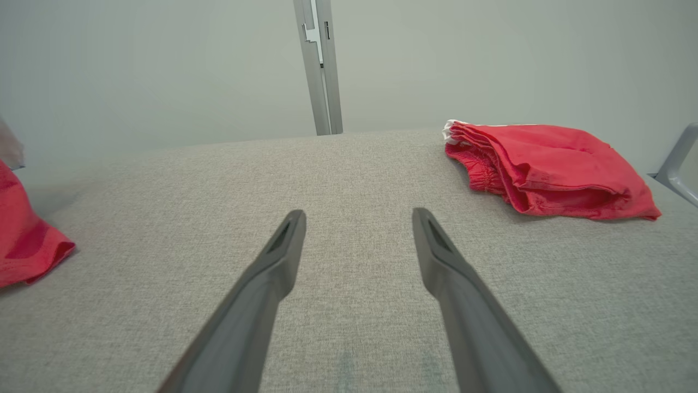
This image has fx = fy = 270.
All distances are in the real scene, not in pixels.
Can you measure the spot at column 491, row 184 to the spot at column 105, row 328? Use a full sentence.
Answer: The estimated distance from the spot at column 105, row 328 to the spot at column 491, row 184 is 33.7 cm.
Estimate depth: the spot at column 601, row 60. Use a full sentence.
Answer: The estimated depth of the spot at column 601, row 60 from the camera is 60.7 cm.
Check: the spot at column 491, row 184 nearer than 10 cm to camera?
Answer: no
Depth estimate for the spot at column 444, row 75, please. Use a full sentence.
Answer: The spot at column 444, row 75 sits 65.1 cm from the camera.
